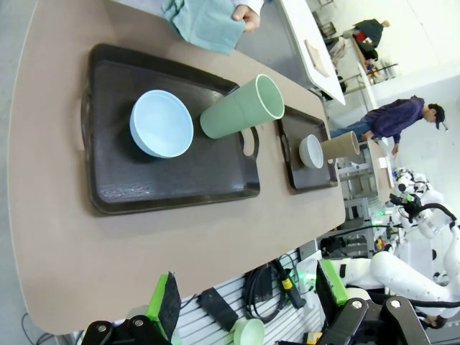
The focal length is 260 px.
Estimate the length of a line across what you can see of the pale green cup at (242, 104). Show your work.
Physical size ≈ 17.6 cm
Opposite edges: (200, 118), (279, 93)
Apparent size = √((279 - 200)² + (118 - 93)²) = 83 px
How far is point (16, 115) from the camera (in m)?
0.271
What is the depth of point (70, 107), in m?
0.346
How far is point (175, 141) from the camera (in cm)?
45.3
